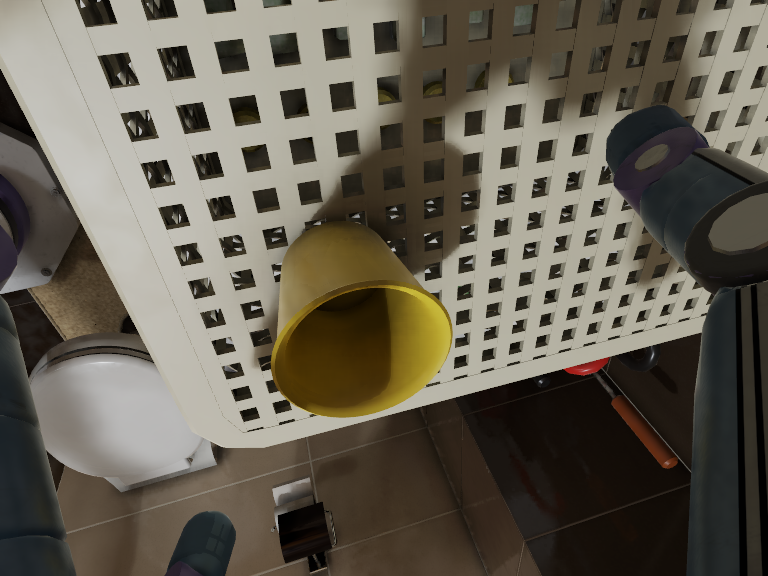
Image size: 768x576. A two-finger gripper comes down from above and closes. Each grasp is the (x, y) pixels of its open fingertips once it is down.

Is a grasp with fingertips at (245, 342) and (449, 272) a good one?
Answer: Yes

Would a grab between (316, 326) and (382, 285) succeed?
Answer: No

